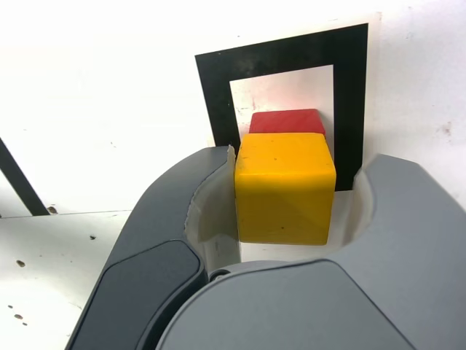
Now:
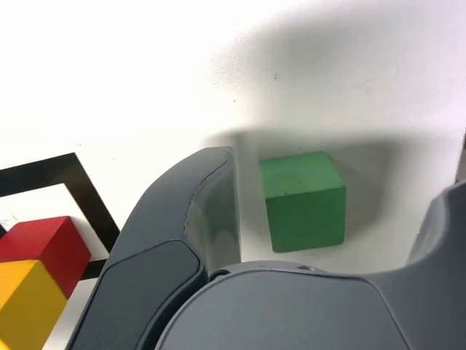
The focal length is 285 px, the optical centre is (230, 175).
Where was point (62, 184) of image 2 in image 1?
[331, 67]
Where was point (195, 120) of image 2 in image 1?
out of view
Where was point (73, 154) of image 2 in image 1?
[366, 25]
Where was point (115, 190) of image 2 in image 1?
[387, 80]
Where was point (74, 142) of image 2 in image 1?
[374, 10]
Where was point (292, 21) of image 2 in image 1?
out of view
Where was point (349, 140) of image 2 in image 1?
out of view
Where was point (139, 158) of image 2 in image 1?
[440, 38]
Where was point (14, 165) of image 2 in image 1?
[289, 37]
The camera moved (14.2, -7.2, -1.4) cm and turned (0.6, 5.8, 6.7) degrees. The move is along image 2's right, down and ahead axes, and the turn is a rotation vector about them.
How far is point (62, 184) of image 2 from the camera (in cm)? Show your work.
Same point in image 1: (331, 67)
Lens distortion: small
Corrected for the turn = (331, 67) rotated by (-0.6, -5.8, -6.7) degrees = (287, 64)
Parallax in x = 287 - 62 = 225 px
Pixels from centre = 287 - 230 = 57 px
Depth = (focal length * move right - pixels from centre * move ahead) / parallax = (285 * 14.2 - 57 * (-1.4)) / 225 = (4047 - (-79.8)) / 225 = 4126.8 / 225 = 18.3 cm
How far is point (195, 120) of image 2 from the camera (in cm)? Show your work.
Same point in image 1: out of view, so can't triangulate
Depth: about 16.2 cm
